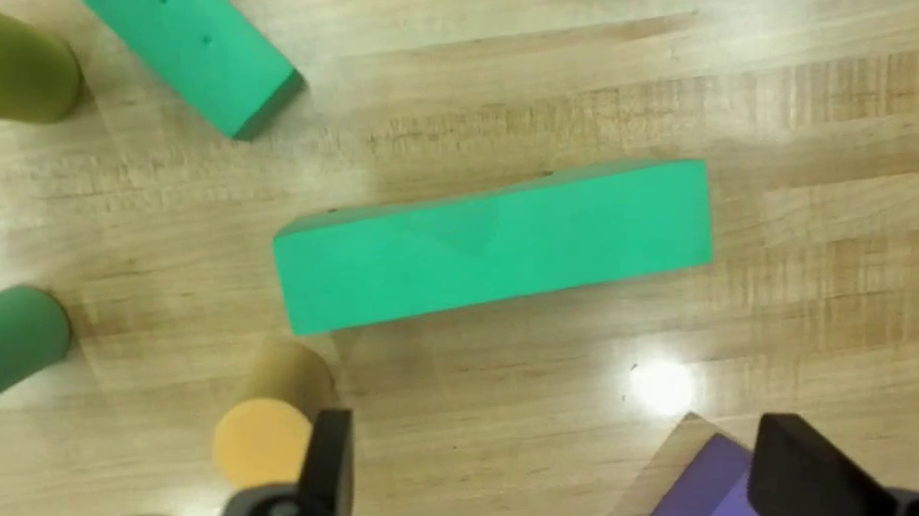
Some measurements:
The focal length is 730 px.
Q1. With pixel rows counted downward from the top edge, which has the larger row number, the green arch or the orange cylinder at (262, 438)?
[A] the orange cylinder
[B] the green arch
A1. [A] the orange cylinder

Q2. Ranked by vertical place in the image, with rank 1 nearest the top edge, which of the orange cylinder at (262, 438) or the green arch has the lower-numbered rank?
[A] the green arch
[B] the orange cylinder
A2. [A] the green arch

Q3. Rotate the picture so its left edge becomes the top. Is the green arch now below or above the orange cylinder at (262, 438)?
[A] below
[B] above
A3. [A] below

